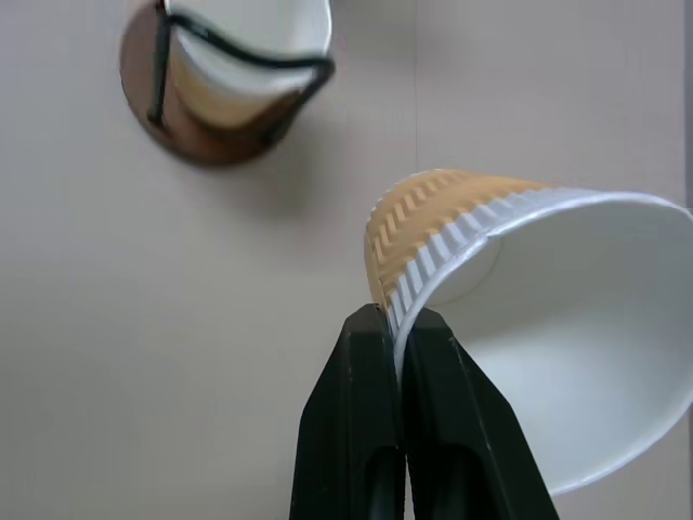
The surface at 114,171 lies at roughly twenty-four centimetres from the camera.
Comparing the surface at 378,243 with the surface at 454,255, the object at greater depth is the surface at 378,243.
The distance from the camera to the surface at 534,363 is twelve centimetres.
Between the surface at 417,361 and the surface at 164,106, the lens is nearest to the surface at 417,361.
The camera depth at the surface at 491,310 is fourteen centimetres.
